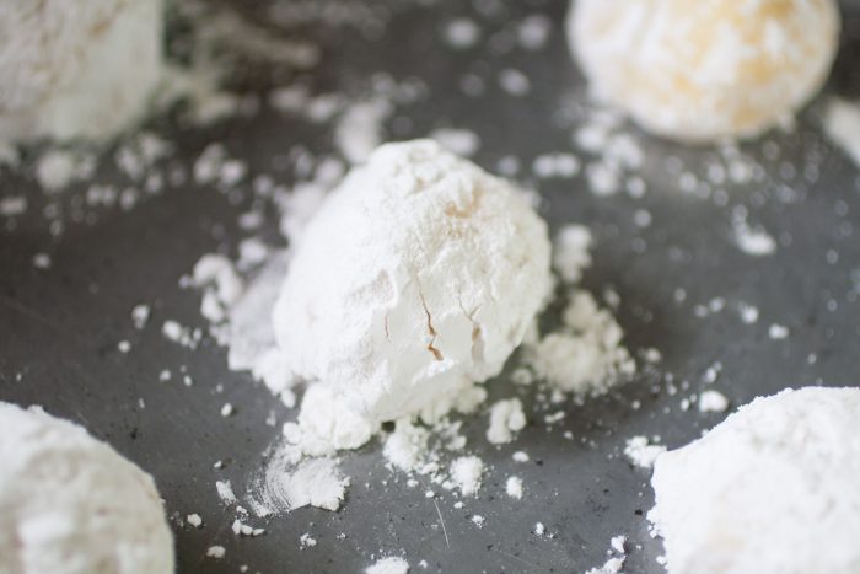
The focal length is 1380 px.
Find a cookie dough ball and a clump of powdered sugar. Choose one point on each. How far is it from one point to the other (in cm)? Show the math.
Cookie dough ball: pixel (412, 283), depth ≈ 15.7 cm
Clump of powdered sugar: pixel (581, 349), depth ≈ 17.3 cm
Gap across the image ≈ 2.3 cm
Depth gap = 17.3 - 15.7 = 1.6 cm
Distance = sqrt(gap across the image^2 + depth gap^2) = sqrt(2.3^2 + 1.6^2) = 2.8 cm
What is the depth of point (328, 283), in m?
0.16
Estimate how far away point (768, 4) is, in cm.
18.0
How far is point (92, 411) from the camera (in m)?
0.17
